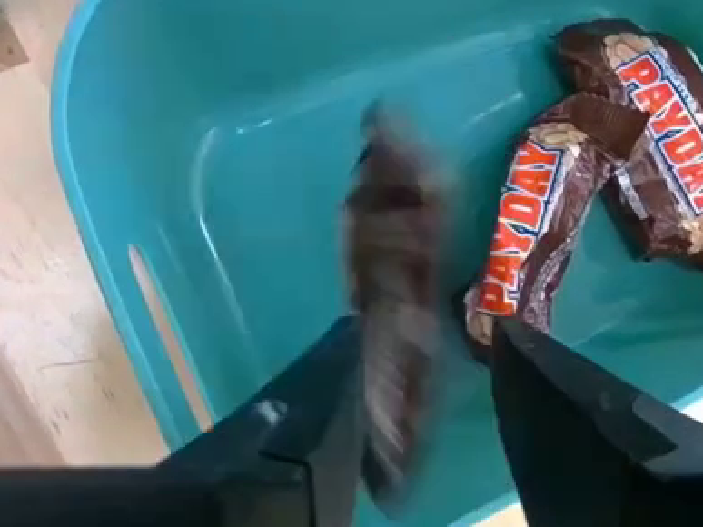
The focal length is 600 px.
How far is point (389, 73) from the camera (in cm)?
19.5
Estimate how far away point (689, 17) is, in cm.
19.7
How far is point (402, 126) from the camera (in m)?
0.197
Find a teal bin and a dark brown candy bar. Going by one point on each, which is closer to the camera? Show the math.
Teal bin: at (253, 26), depth ≈ 14.5 cm
Dark brown candy bar: at (629, 66), depth ≈ 19.3 cm
Depths: 14.5 < 19.3
Closer to the camera: teal bin
